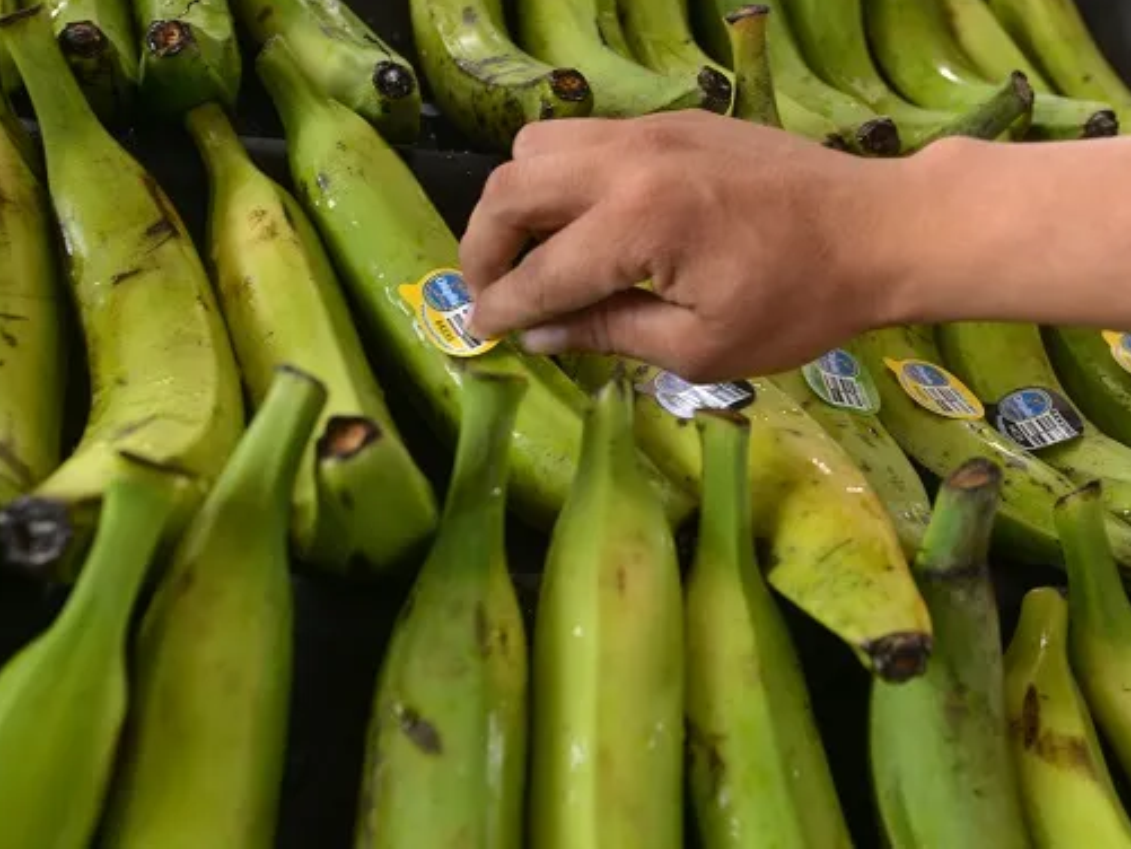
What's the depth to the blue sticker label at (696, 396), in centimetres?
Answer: 56.1
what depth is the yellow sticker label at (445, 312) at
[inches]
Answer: 22.2
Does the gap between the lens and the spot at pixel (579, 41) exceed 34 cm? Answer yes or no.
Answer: yes
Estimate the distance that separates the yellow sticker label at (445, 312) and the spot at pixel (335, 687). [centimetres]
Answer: 12.5
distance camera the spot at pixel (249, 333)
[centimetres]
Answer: 55.6
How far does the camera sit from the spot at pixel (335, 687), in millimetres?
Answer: 513
